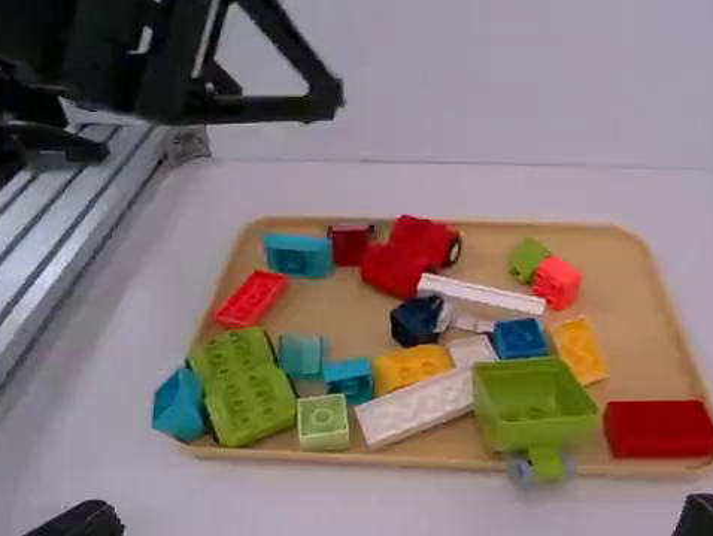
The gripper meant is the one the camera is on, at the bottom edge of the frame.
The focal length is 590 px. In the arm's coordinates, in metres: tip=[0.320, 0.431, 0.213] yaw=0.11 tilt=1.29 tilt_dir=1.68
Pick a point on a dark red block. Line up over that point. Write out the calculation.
Dark red block: at (660, 427)
Spot straight below the gripper: below the picture
Offset right in the picture ≈ 0.169 m
Offset up in the picture ≈ 0.187 m
Picture right, in the arm's axes = (cos(yaw), sin(yaw)) = (cos(0.11), sin(0.11)) = (0.994, 0.110)
Picture up, in the arm's axes = (-sin(yaw), cos(yaw)) = (-0.110, 0.994)
Move = offset right × picture right + offset up × picture up = 0.169 × (0.994, 0.110) + 0.187 × (-0.110, 0.994) = (0.147, 0.204) m
Goal = tip + move = (0.320, 0.431) + (0.147, 0.204) = (0.467, 0.635) m
Length of the move = √(0.147² + 0.204²) = 0.251 m
Already lined up (within 0.02 m)? 0.251 ≥ 0.02, so no
